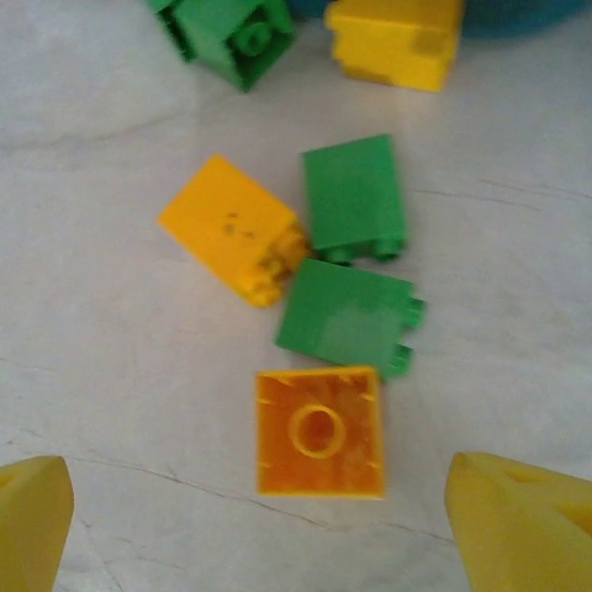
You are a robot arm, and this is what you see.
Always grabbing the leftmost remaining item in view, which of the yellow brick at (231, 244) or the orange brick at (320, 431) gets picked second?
the orange brick

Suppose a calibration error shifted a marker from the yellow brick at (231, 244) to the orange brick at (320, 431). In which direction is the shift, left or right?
right

